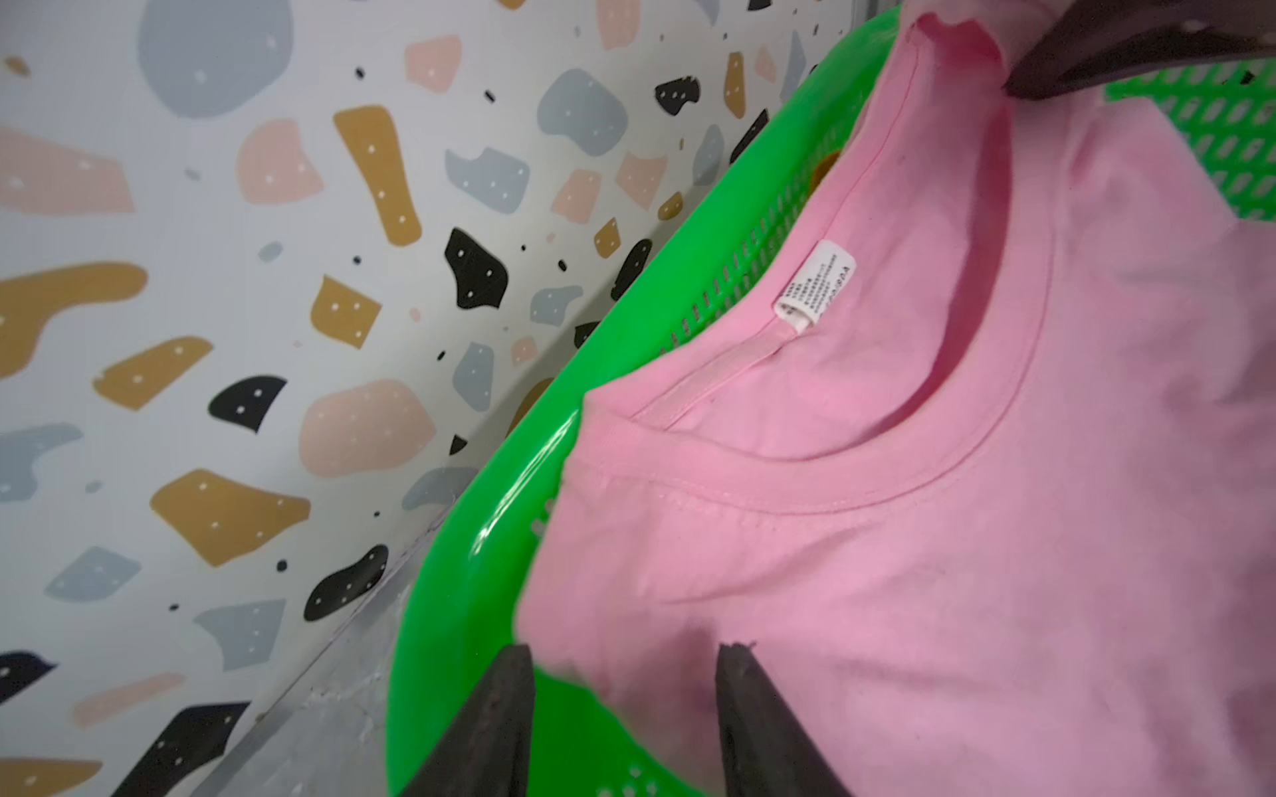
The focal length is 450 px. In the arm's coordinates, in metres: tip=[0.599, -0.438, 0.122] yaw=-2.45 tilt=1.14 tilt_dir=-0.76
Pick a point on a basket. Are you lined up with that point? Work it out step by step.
Basket: pixel (476, 523)
Going straight down, the gripper lands at: (645, 673)
Gap right in the image: about -0.047 m
Gap up in the image: about 0.036 m
Image right, in the arm's axes = (cos(yaw), sin(yaw)) = (cos(-2.45), sin(-2.45)) = (-0.770, -0.638)
Image up, in the arm's axes = (-sin(yaw), cos(yaw)) = (0.638, -0.770)
Move = gap right * image right + gap up * image up = -0.047 * (-0.770, -0.638) + 0.036 * (0.638, -0.770) = (0.059, 0.002) m
New position = tip + move = (0.599, -0.438) + (0.059, 0.002) = (0.658, -0.436) m
Length of the move = sqrt(0.059^2 + 0.002^2) = 0.059 m
Lined up (within 0.02 m)? 0.059 >= 0.02, so no
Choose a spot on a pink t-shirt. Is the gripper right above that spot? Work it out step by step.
Pink t-shirt: pixel (899, 585)
Going straight down, the gripper lands at: (645, 673)
Gap right in the image: about 0.062 m
Gap up in the image: about 0.017 m
Image right, in the arm's axes = (cos(yaw), sin(yaw)) = (cos(-2.45), sin(-2.45)) = (-0.770, -0.638)
Image up, in the arm's axes = (-sin(yaw), cos(yaw)) = (0.638, -0.770)
Move = gap right * image right + gap up * image up = 0.062 * (-0.770, -0.638) + 0.017 * (0.638, -0.770) = (-0.037, -0.053) m
New position = tip + move = (0.599, -0.438) + (-0.037, -0.053) = (0.562, -0.491) m
Length of the move = sqrt((-0.037)^2 + (-0.053)^2) = 0.065 m
Lined up (within 0.02 m)? 0.065 >= 0.02, so no
